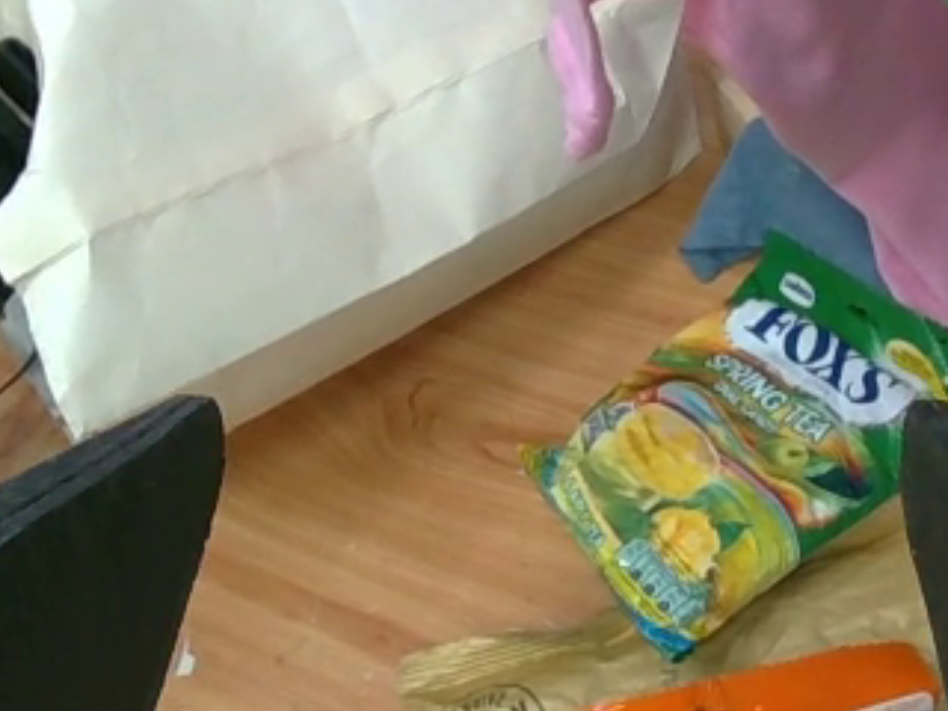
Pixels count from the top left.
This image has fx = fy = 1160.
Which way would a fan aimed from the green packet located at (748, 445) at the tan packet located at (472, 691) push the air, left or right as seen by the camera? Left
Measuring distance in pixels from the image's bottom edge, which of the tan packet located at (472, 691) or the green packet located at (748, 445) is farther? The green packet
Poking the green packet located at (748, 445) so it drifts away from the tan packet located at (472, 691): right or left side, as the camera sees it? Left
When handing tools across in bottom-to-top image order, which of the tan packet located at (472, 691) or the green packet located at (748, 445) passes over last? The green packet
